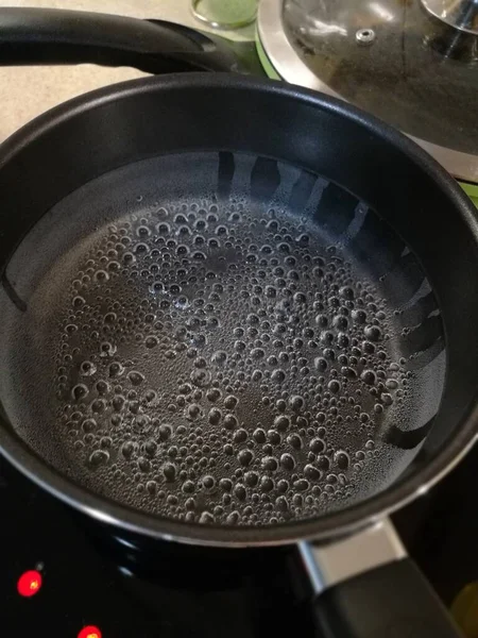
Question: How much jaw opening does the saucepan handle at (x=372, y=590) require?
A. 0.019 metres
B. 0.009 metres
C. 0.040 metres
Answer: C. 0.040 metres

